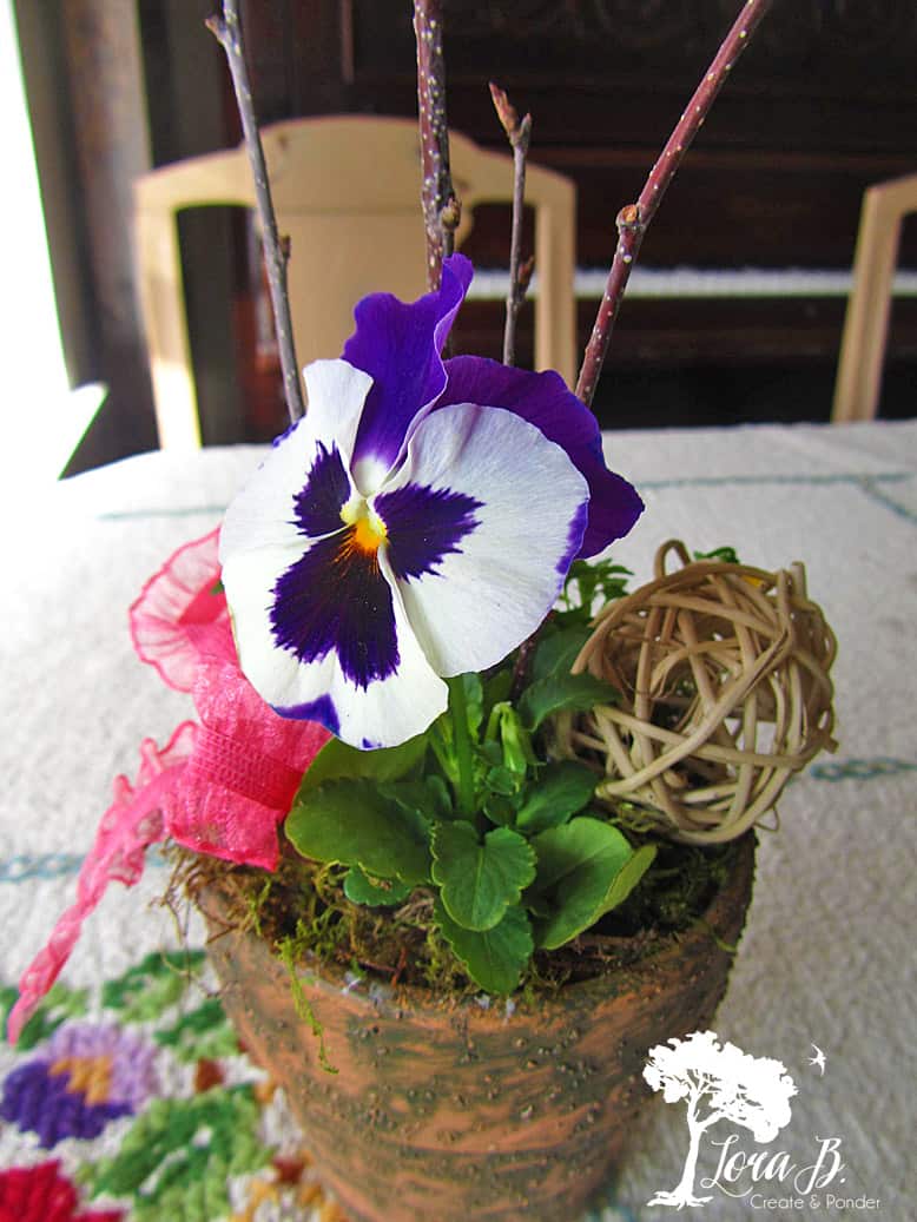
What length does the pot rim at x=436, y=999 have? In centimeters, please. Use a full sentence.
In real life, the pot rim at x=436, y=999 is about 10.2 cm long.
Which one is deeper in the image, the woven twig ball at x=705, y=694 or the white and purple pansy flower at x=411, y=523? Use a full sentence.
Of the white and purple pansy flower at x=411, y=523 and the woven twig ball at x=705, y=694, the one farther from the camera is the woven twig ball.
Width across the green foliage sprig at x=485, y=807, please. In centimeters, please. Use a full sentence.
The real-world width of the green foliage sprig at x=485, y=807 is close to 7.9 cm.
how wide the white and purple pansy flower at x=411, y=523 is? In centimeters, please. Use a full sentence.
From the image, the width of the white and purple pansy flower at x=411, y=523 is estimated at 6.8 cm.
Tell me how wide the woven twig ball at x=705, y=694 is. In centimeters, please. Use a full sentence.
To fit around the woven twig ball at x=705, y=694, the fingers should spread 5.3 cm.
What's the as-the-crow-flies distance from the green foliage sprig at x=485, y=807 to the white and purple pansy flower at x=411, y=523? In centimeters, please. Use a full sentence.
The straight-line distance between the green foliage sprig at x=485, y=807 and the white and purple pansy flower at x=411, y=523 is 7.9 cm.
